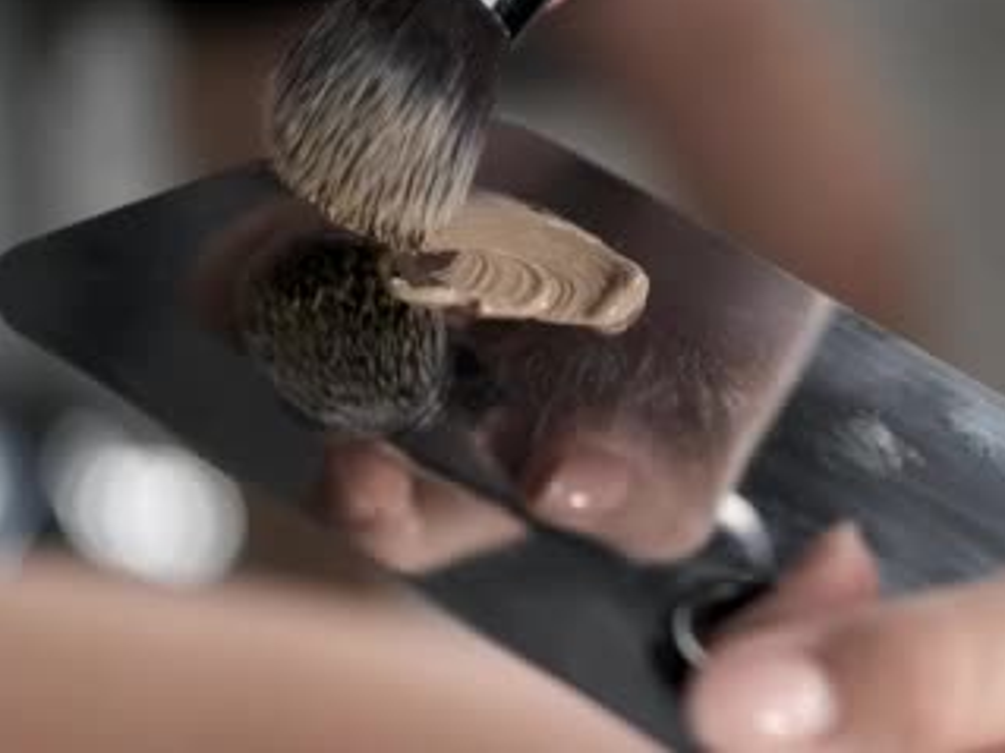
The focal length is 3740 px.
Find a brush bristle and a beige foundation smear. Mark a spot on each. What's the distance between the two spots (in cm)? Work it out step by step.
Brush bristle: at (389, 102), depth ≈ 40.3 cm
Beige foundation smear: at (521, 269), depth ≈ 42.3 cm
Difference in the image plane ≈ 2.2 cm
Depth difference = 42.3 − 40.3 = 2.0 cm
Distance = √(difference in the image plane² + depth difference²) = √(2.2² + 2.0²) = 3.0 cm
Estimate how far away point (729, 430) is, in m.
0.40
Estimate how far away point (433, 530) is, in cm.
39.2
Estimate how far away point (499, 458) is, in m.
0.40
